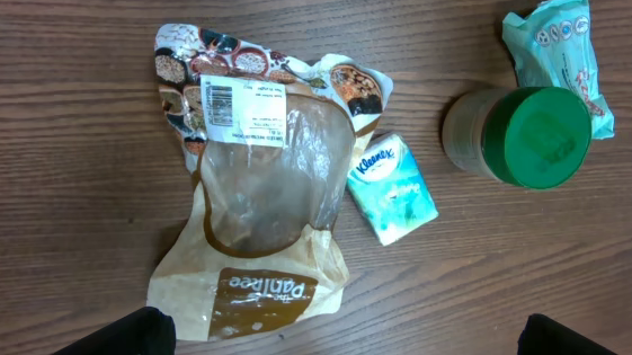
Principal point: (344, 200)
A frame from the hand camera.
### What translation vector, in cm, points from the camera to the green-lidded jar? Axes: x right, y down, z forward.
[10.7, -4.2, 22.7]

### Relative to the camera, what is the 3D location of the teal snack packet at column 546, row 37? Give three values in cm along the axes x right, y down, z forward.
[15.5, -12.5, 27.8]

